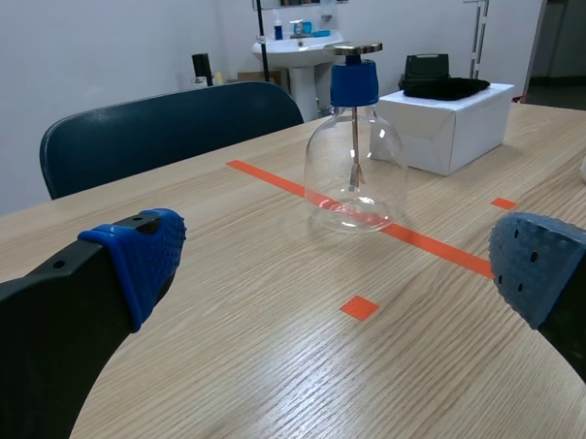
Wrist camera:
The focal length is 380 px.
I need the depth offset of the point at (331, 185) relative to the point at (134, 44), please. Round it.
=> -123 centimetres
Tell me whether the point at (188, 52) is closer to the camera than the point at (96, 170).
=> no
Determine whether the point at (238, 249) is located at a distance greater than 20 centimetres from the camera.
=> yes
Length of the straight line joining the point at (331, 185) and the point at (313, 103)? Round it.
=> 229 centimetres
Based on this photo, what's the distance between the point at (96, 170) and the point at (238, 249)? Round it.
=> 30 centimetres
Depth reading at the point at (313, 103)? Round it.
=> 249 centimetres
